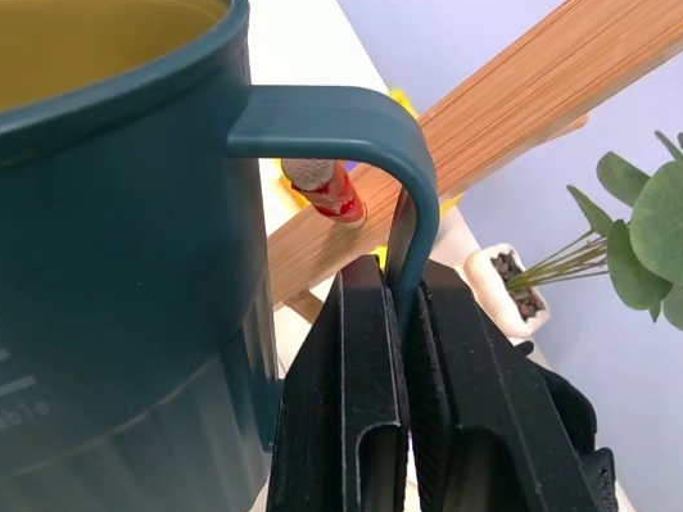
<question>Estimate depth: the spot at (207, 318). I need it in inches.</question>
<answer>3.0</answer>
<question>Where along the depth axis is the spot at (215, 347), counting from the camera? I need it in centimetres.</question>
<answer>8.2</answer>
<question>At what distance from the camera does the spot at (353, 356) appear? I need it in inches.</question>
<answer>2.6</answer>
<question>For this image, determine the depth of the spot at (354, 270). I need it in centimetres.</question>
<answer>8.4</answer>
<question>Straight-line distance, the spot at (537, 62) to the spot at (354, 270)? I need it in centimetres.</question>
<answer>8.6</answer>
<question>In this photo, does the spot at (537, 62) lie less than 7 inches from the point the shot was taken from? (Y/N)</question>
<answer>Y</answer>
